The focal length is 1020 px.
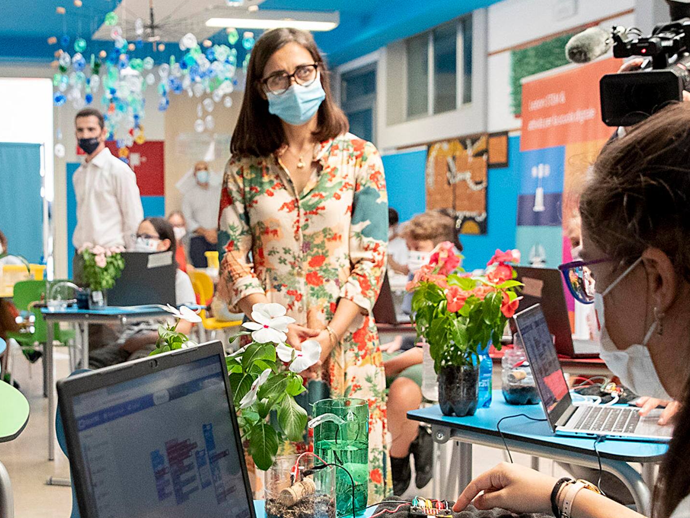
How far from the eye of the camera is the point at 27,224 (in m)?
12.0

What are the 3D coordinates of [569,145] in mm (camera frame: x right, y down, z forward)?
(1795, -908, 8275)

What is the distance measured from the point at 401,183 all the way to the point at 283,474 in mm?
10262

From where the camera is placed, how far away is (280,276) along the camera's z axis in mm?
2635

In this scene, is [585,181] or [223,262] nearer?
[585,181]

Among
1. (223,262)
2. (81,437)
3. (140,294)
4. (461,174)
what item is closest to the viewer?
(81,437)

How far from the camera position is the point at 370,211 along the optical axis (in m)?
2.72

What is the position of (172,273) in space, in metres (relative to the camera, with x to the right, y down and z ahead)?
(-1.03, 0.09, 6.01)

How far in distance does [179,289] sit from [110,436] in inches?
205

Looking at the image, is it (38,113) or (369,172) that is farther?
(38,113)

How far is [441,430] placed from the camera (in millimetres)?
2553

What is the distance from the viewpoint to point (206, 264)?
35.2 ft

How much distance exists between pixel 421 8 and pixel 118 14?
304 centimetres

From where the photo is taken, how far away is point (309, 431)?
1.81 metres

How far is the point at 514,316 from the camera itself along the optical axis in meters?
2.54

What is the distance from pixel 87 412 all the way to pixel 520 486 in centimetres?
73

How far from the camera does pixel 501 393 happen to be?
298 cm

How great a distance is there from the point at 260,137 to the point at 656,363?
68.7 inches

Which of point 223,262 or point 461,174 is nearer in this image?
point 223,262

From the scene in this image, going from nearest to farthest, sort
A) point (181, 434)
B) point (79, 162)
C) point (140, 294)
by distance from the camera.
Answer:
point (181, 434)
point (140, 294)
point (79, 162)

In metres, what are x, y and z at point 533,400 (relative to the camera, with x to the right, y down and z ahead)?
(0.51, 0.39, 2.81)

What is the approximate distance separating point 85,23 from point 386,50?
11.4ft

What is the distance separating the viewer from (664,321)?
1.00 m
